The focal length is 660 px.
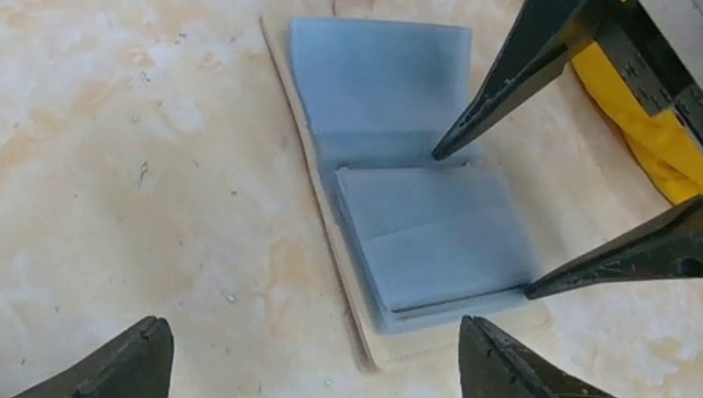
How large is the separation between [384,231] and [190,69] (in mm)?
98

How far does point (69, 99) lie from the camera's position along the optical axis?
0.221m

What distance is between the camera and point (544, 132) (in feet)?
1.197

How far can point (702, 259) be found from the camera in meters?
0.211

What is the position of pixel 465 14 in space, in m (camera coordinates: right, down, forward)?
(0.062, -0.100, 0.372)

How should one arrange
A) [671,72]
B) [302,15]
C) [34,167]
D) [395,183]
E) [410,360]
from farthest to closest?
[302,15] → [395,183] → [410,360] → [671,72] → [34,167]

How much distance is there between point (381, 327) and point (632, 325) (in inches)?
6.19

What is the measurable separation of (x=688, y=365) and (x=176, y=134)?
0.286 meters

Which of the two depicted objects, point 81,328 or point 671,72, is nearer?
point 81,328

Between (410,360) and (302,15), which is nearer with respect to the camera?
(410,360)

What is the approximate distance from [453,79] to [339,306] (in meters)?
0.133

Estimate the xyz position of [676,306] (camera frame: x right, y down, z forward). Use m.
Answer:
(0.177, 0.059, 0.363)

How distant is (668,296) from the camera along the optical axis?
36.2 centimetres

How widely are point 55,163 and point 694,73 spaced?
181mm

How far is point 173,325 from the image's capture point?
0.678 feet

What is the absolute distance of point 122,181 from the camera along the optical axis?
21.9cm

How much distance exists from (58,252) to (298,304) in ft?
0.274

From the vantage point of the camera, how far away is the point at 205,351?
20.8cm

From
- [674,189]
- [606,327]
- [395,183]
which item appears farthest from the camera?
[674,189]

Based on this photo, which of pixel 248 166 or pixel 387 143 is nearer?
pixel 248 166

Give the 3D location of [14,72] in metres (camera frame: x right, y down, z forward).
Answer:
(-0.112, -0.042, 0.215)

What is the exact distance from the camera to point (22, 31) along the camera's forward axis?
223mm

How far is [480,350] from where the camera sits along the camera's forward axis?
0.128m
